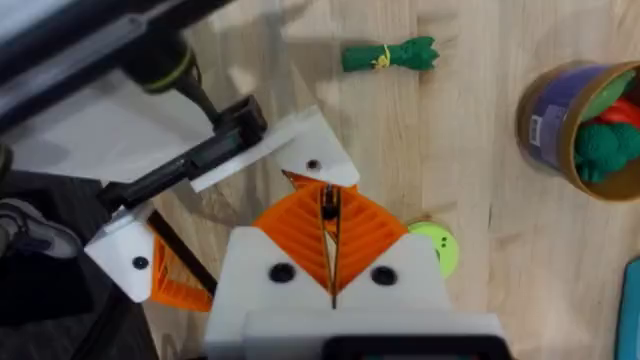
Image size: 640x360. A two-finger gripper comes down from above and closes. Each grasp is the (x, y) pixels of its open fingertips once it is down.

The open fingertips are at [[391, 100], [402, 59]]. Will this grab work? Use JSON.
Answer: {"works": false, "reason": "finger_hits_object"}

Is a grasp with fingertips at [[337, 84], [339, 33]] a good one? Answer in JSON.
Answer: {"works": false, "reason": "off_balance"}

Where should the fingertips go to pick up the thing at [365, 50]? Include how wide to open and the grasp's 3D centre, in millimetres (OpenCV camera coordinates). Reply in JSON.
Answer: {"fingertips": [[384, 77], [386, 34]], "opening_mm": 43, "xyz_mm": [64, -124, 384]}

